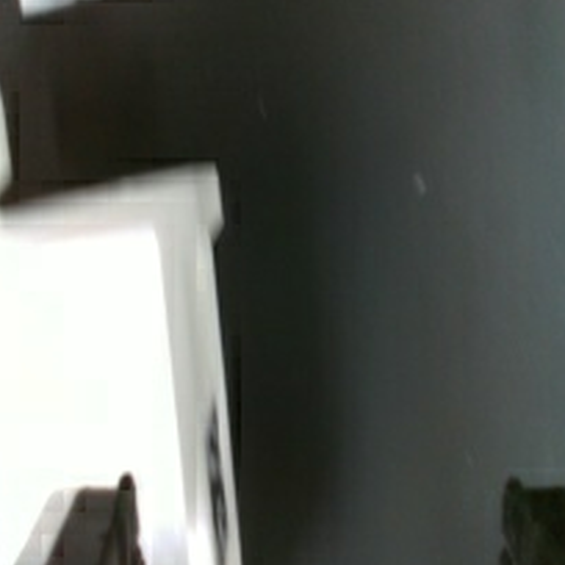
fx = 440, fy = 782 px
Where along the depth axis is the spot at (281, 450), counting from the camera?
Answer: around 136 millimetres
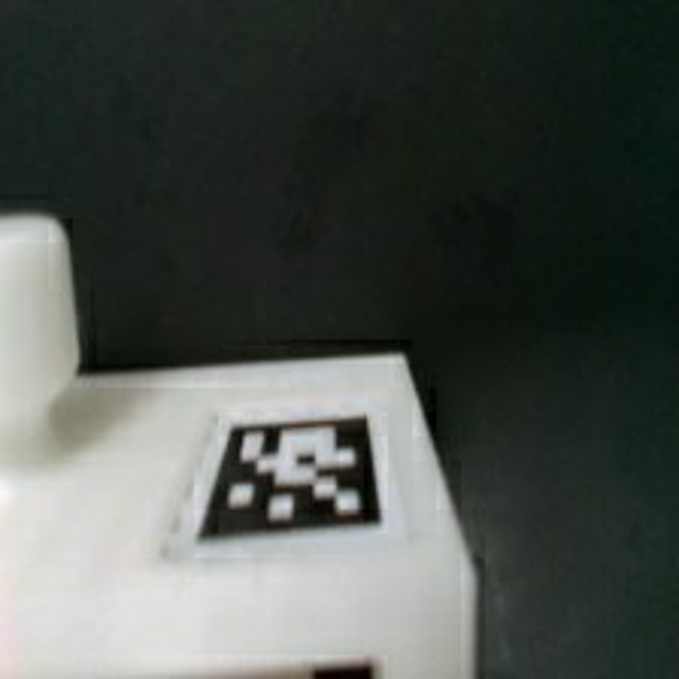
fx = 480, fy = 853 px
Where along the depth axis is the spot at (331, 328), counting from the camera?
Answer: around 92 millimetres
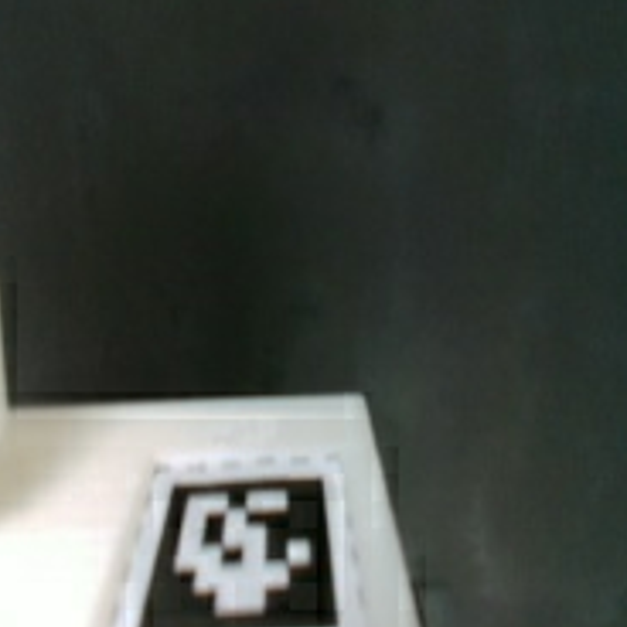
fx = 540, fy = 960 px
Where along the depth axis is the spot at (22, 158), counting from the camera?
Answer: around 125 millimetres
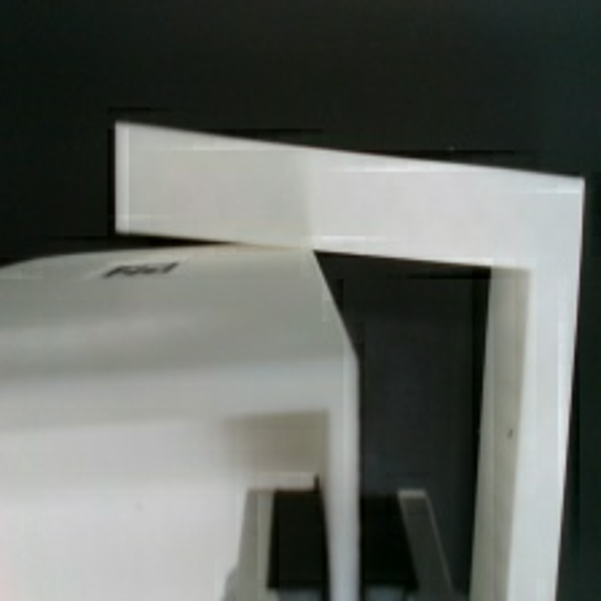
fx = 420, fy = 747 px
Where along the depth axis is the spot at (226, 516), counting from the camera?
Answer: around 150 millimetres
